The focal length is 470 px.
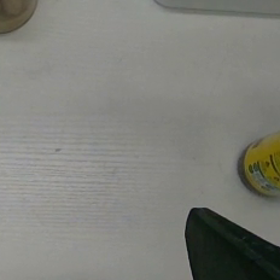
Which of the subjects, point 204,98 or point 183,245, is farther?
point 204,98

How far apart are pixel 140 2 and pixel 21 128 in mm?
140

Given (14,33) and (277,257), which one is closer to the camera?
(277,257)

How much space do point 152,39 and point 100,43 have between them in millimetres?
41

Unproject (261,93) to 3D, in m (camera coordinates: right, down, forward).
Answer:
(0.092, -0.036, 0.386)

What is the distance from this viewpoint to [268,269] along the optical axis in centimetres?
9.5

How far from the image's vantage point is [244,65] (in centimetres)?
38.9

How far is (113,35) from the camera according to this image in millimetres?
378

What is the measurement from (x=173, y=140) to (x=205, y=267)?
237mm

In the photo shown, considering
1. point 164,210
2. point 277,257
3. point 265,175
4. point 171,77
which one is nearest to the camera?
point 277,257

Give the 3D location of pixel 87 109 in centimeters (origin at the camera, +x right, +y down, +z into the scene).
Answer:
(-4.1, -2.4, 36.2)

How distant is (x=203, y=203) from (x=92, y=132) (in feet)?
0.323

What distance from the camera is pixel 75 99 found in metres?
0.362

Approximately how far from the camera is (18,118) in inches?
13.87

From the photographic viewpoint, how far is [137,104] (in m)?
0.369

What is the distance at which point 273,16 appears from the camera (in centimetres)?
40.1

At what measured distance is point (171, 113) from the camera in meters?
0.372

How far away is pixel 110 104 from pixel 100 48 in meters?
0.046

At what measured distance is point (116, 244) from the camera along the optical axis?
344 millimetres

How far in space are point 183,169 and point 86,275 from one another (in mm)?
107

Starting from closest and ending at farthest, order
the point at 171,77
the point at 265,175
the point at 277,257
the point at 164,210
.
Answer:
the point at 277,257 → the point at 265,175 → the point at 164,210 → the point at 171,77

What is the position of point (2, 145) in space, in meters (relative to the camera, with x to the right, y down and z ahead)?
(-0.103, 0.004, 0.346)

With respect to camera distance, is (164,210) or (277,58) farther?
(277,58)
